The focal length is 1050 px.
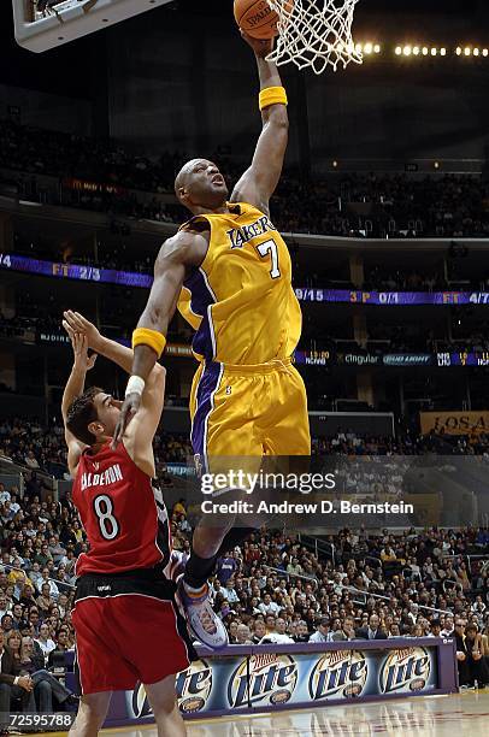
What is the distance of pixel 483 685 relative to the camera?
1634cm

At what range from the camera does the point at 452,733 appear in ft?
31.5

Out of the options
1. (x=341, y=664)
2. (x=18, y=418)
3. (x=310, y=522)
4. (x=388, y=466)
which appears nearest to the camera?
(x=310, y=522)

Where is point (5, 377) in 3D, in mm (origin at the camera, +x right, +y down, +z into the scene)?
(-7215, 273, 31562)

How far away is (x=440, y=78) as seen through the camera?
40.0 meters

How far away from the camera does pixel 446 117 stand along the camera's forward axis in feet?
131

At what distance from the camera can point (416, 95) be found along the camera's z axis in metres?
39.9

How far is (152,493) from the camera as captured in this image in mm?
5105

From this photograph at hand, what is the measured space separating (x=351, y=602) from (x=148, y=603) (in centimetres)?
1214

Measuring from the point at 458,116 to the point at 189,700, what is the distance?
105ft

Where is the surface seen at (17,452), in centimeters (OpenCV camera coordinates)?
(-525, 194, 2419)

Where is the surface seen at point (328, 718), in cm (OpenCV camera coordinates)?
(95, 399, 1192)

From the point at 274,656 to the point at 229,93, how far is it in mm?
29092

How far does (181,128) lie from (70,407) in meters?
33.9

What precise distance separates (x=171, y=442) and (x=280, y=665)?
15.1 meters

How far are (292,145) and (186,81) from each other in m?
4.60

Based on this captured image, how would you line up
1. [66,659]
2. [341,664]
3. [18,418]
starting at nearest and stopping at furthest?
[66,659], [341,664], [18,418]

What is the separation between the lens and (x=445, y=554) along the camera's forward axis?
23156mm

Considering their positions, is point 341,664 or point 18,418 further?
point 18,418

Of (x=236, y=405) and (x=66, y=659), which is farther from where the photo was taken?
(x=66, y=659)

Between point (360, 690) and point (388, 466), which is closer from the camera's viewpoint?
point (360, 690)

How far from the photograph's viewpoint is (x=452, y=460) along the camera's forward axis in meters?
30.3

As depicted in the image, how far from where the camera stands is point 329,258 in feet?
121
